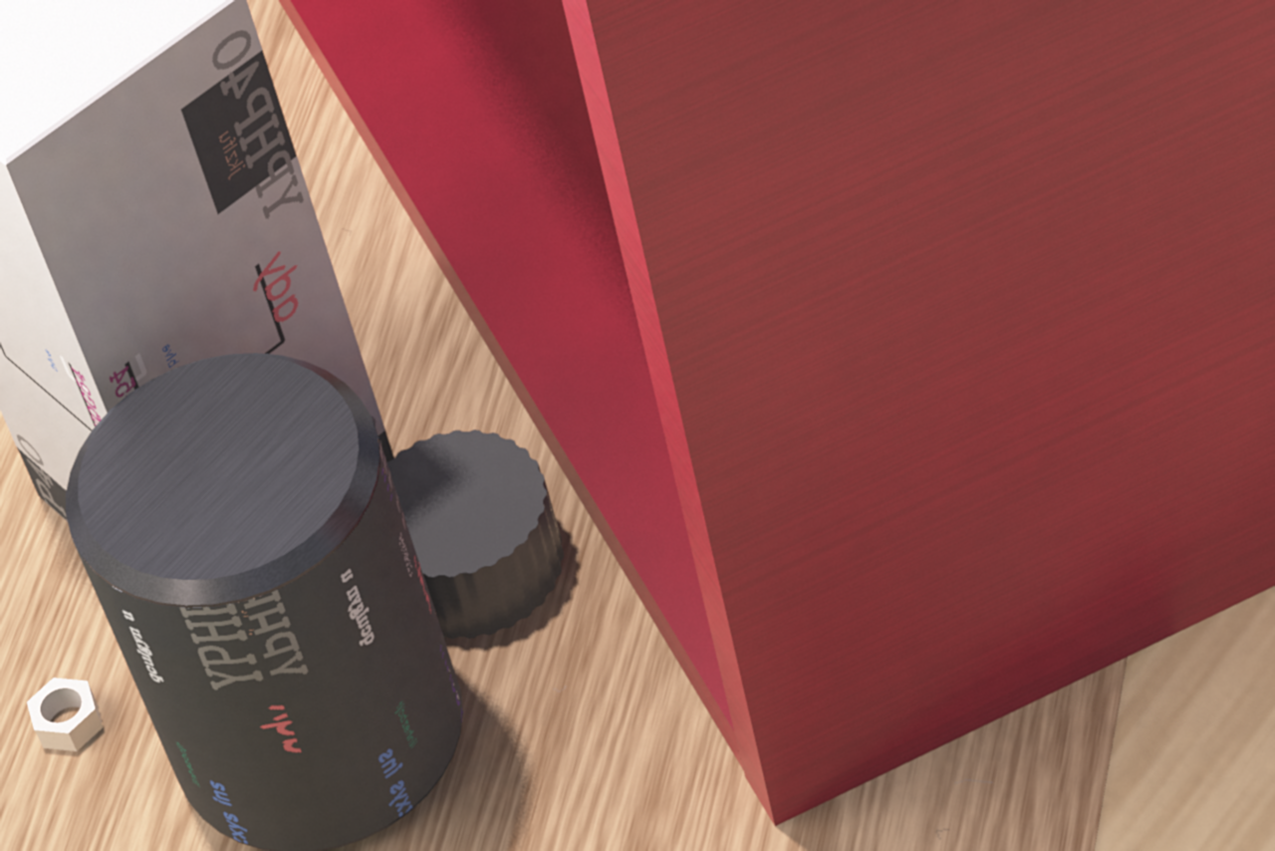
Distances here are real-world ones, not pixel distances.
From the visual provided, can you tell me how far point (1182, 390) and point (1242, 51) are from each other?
0.331 feet

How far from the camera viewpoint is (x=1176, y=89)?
0.802 meters

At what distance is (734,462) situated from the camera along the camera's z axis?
0.823 meters

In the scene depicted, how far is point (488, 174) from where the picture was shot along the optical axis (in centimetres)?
105.5

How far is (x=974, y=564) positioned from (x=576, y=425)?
14.6 centimetres

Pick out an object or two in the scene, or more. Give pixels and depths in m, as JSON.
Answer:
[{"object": "can", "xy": [268, 600], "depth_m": 0.860}]

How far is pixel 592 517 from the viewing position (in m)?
0.991

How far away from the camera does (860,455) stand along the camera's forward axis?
840 millimetres

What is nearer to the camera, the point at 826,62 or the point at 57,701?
the point at 826,62

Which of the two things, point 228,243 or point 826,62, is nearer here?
point 826,62

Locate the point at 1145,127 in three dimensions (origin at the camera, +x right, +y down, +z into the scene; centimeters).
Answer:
(10.7, -6.3, 80.6)

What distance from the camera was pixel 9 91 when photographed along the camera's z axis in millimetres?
864

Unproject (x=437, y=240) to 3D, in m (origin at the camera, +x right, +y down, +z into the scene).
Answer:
(-0.054, -0.050, 1.042)

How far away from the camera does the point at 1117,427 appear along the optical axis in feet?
2.867

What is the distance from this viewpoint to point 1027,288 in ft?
2.708

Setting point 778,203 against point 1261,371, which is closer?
point 778,203

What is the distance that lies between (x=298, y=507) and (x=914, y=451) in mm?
140

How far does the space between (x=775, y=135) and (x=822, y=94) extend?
0.040ft
